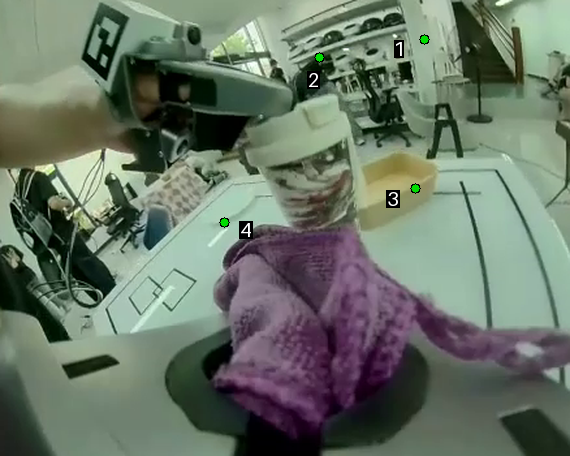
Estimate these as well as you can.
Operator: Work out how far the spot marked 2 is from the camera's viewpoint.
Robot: It's about 252.1 centimeters away.
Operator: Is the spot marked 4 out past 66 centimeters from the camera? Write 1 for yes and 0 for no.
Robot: 0
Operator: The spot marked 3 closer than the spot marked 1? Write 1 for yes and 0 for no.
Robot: 1
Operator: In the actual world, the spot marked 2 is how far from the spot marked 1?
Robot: About 168.1 centimeters, straight-line.
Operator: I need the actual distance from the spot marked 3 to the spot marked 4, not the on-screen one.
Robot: Around 42.2 centimeters.
